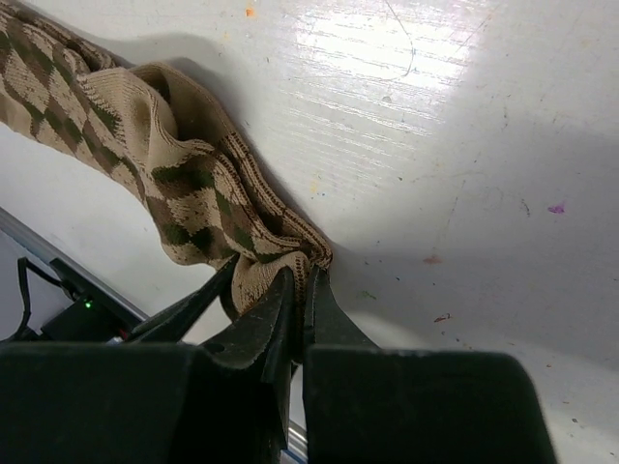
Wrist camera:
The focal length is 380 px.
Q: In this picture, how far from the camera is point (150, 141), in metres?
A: About 0.137 metres from the camera.
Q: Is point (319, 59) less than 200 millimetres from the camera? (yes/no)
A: Yes.
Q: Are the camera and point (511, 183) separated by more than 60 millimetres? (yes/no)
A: Yes.
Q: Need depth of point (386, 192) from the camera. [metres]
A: 0.118 metres from the camera.
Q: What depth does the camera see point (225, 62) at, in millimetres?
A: Maybe 123 millimetres.
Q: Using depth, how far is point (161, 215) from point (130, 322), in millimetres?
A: Looks like 309 millimetres.
